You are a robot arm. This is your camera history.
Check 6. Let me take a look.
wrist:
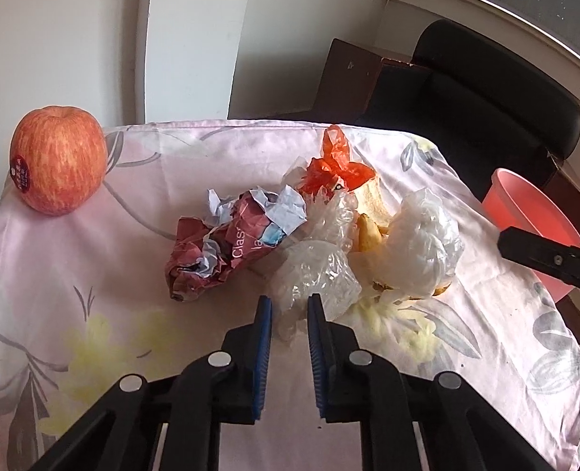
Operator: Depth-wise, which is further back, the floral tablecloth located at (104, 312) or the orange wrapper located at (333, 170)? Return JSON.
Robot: {"value": "orange wrapper"}
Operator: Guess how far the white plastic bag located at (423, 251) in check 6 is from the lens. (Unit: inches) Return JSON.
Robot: {"value_in": 6.0}
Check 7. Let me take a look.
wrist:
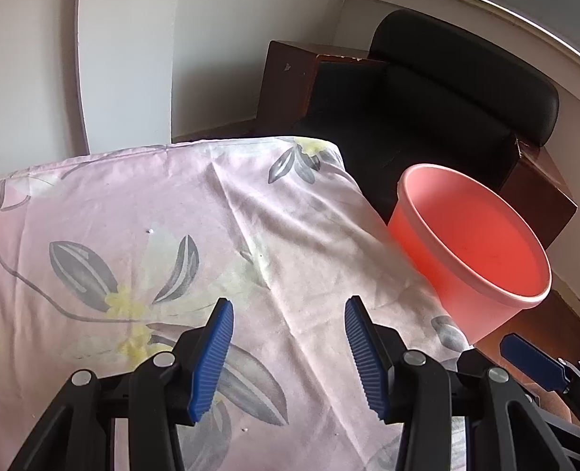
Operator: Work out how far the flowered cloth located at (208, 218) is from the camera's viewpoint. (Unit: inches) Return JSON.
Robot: {"value_in": 9.8}
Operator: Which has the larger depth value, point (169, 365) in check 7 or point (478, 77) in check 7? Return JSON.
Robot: {"value": "point (478, 77) in check 7"}
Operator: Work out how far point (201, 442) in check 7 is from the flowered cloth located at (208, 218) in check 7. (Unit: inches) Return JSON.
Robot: {"value_in": 7.1}
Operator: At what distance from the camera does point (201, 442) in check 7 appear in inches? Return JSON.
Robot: {"value_in": 5.0}
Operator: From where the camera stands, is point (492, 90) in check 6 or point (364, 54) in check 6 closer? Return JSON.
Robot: {"value": "point (364, 54) in check 6"}
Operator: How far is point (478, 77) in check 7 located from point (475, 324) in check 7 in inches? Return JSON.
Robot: {"value_in": 39.7}
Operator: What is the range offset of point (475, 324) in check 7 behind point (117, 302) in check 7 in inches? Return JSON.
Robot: {"value_in": 2.3}
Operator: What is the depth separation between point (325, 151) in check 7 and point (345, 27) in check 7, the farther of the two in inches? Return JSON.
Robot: {"value_in": 36.3}
